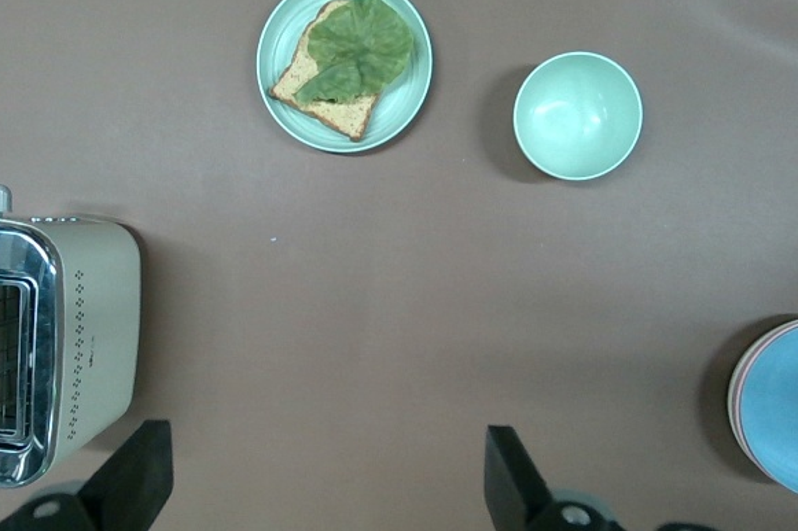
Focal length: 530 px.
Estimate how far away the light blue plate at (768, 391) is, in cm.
59.2
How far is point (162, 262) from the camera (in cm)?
64.7
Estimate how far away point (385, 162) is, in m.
0.626
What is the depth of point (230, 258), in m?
0.642
